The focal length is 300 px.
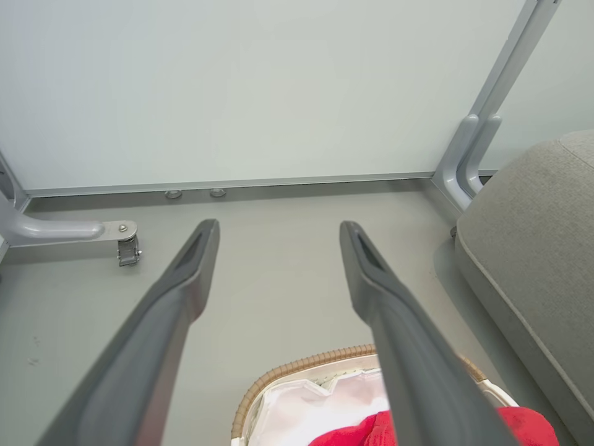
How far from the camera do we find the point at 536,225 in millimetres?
437

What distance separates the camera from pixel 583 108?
0.759m

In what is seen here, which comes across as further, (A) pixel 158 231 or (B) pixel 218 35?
(A) pixel 158 231

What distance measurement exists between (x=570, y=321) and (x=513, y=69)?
506 mm

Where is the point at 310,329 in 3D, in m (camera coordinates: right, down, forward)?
(0.023, 0.181, 0.529)

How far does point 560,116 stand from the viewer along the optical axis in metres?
0.760

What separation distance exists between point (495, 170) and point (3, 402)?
1130 millimetres

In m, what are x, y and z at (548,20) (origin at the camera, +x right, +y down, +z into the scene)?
(0.475, -0.381, 0.570)

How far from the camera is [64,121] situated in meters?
0.469

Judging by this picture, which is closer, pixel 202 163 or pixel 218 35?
pixel 218 35

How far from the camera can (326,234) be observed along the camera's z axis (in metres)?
0.690

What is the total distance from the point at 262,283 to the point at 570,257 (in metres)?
0.452

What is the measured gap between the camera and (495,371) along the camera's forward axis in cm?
52.6

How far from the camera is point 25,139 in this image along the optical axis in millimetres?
472

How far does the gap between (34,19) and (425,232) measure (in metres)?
0.819

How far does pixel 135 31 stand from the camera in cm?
40.9

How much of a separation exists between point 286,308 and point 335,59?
445mm

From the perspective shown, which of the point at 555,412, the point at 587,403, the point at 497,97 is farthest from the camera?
the point at 497,97

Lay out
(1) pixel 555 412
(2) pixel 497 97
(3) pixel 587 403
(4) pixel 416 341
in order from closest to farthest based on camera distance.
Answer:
(4) pixel 416 341 → (3) pixel 587 403 → (1) pixel 555 412 → (2) pixel 497 97

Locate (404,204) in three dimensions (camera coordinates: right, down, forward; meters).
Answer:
(0.277, -0.050, 0.806)

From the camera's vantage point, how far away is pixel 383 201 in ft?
2.628

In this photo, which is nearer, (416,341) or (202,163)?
(416,341)

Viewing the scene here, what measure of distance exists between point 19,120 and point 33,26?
16.2 centimetres
